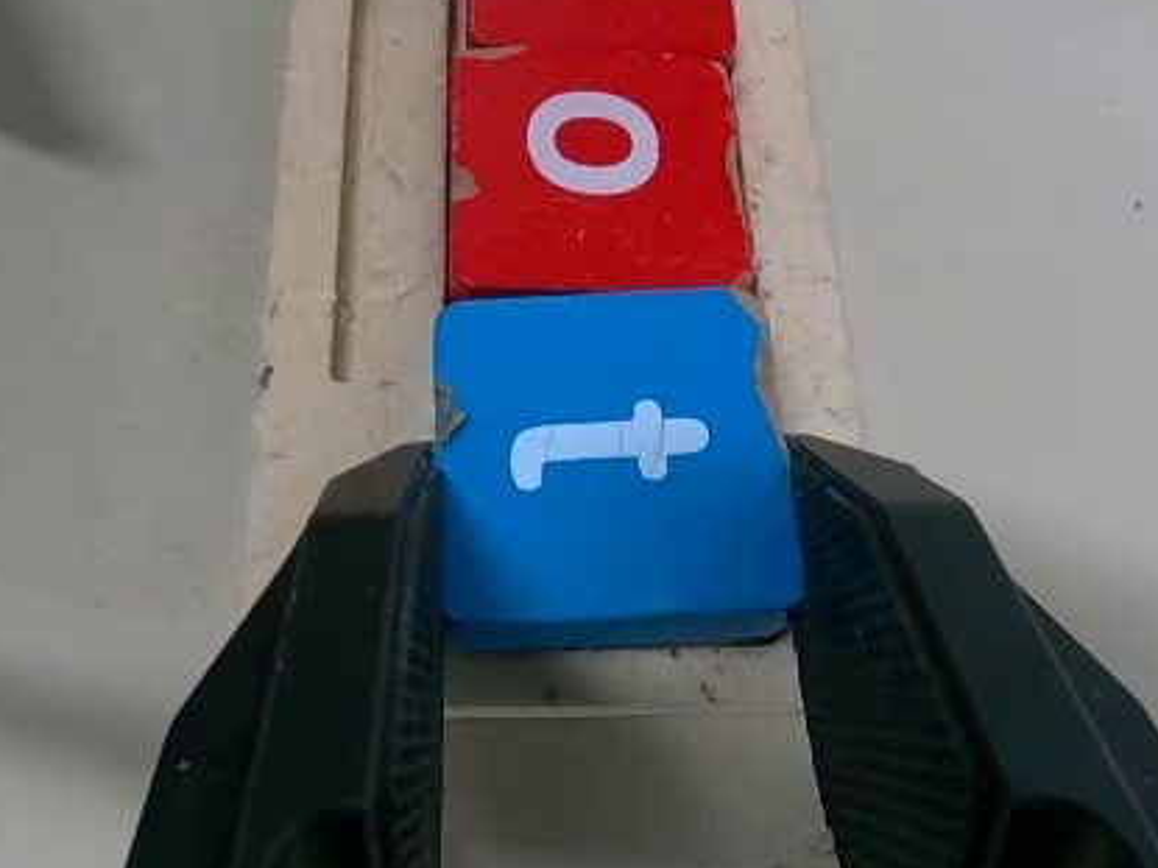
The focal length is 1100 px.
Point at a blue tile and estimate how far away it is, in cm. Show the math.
Pixel: (609, 453)
Edge pixels: (611, 294), (624, 642)
Size in pixels = sqrt((624 - 611)**2 + (642 - 294)**2) = 348 px
Actual size ~ 3.0 cm
Distance from the camera = focal length * actual size / size in pixels = 1100 * 3.0 / 348 = 9.5 cm
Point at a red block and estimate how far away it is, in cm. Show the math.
Pixel: (590, 154)
Edge pixels: (454, 174), (735, 163)
Size in pixels = sqrt((735 - 454)**2 + (174 - 163)**2) = 281 px
Actual size ~ 2.9 cm
Distance from the camera = focal length * actual size / size in pixels = 1100 * 2.9 / 281 = 11.4 cm
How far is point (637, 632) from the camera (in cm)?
8.7
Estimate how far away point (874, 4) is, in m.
0.138
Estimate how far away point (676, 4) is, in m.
0.122
